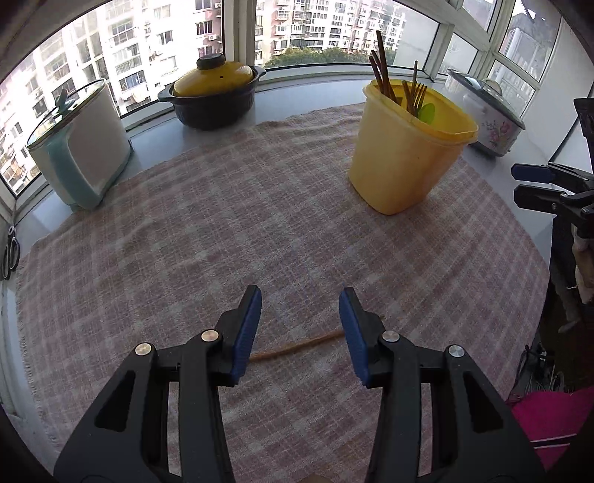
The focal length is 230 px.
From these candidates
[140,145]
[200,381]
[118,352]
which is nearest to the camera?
[200,381]

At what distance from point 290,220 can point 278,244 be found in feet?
0.11

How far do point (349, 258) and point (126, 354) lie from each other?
10.51 inches

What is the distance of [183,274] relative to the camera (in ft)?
0.71

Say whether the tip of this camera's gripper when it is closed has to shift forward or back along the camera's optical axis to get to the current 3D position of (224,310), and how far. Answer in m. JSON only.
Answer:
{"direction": "forward", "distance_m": 0.074}

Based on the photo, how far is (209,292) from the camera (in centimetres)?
21.1

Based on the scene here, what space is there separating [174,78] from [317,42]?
388 millimetres

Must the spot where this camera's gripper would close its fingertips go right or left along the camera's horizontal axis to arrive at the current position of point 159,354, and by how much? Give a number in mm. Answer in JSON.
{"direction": "left", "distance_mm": 53}

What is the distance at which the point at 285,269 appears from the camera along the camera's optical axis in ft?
0.76

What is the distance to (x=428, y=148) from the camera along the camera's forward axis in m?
0.17

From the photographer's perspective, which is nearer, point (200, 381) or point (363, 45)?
point (200, 381)

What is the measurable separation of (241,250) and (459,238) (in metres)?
0.30

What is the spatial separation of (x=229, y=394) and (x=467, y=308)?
0.948 ft

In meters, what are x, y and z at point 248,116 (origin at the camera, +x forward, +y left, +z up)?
(0.382, 0.093, 0.220)

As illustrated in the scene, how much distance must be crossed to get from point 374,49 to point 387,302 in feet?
2.63

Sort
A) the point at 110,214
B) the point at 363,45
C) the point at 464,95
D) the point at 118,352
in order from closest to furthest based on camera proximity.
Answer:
the point at 118,352 < the point at 110,214 < the point at 464,95 < the point at 363,45

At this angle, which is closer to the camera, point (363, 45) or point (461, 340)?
point (461, 340)

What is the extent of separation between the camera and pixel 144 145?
1.072ft

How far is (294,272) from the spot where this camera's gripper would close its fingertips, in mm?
102

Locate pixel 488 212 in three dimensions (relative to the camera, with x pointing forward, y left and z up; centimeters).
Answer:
(31.7, -35.8, 4.1)

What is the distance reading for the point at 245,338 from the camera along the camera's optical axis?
83 mm

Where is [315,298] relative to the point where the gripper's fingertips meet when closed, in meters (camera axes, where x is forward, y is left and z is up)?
(0.089, -0.017, -0.028)

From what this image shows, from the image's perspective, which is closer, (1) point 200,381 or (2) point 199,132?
(1) point 200,381

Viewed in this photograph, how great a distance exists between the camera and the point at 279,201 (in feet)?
0.91

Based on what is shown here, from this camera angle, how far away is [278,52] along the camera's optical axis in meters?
0.44

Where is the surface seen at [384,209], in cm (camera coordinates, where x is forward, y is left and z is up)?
(27.4, -11.0, 3.1)

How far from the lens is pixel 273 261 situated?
236 millimetres
